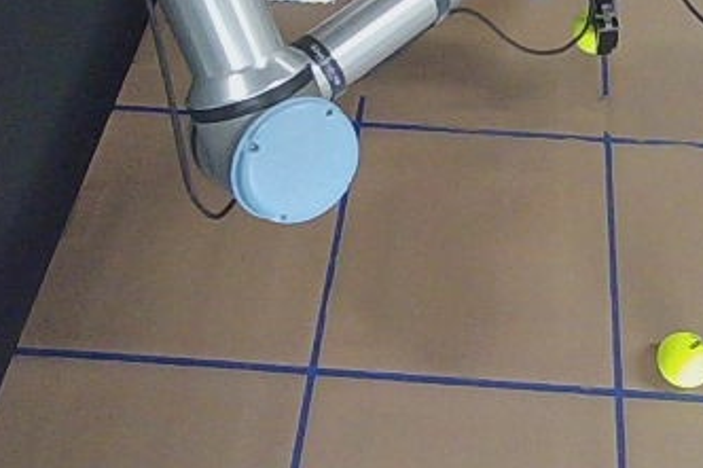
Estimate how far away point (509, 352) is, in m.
1.039
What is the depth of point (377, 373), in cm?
102.4
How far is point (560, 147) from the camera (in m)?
1.230
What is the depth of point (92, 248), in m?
1.123
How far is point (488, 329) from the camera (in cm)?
105.9
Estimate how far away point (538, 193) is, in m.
1.184
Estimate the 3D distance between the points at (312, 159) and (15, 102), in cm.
69.6
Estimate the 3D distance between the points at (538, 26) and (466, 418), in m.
0.696
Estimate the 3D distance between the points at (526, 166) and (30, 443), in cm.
76.0
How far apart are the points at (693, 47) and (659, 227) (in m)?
0.373
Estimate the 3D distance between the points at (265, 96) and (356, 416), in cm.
50.6
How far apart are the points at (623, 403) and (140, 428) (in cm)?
61.1
